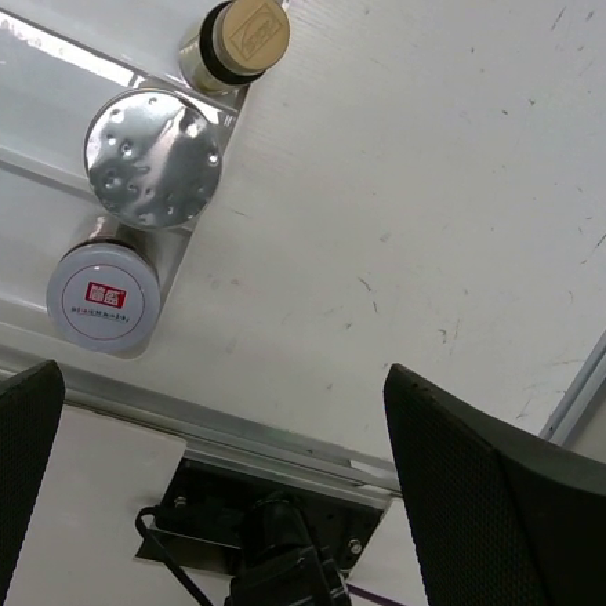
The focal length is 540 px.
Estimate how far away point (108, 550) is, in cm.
47.5
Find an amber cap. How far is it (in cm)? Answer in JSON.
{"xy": [245, 33], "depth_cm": 20.9}
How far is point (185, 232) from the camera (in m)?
0.386
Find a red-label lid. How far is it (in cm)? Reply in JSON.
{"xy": [104, 296], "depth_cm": 29.6}
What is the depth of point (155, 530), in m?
0.472
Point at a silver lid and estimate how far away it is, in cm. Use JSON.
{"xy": [152, 159], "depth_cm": 22.2}
